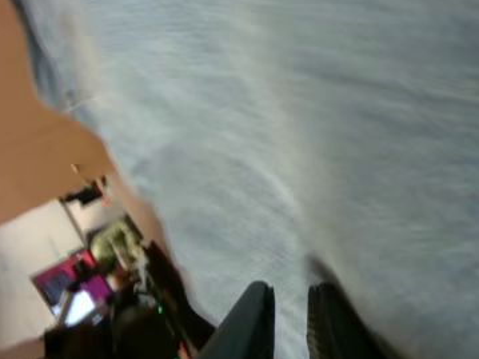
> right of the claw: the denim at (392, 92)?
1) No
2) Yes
2)
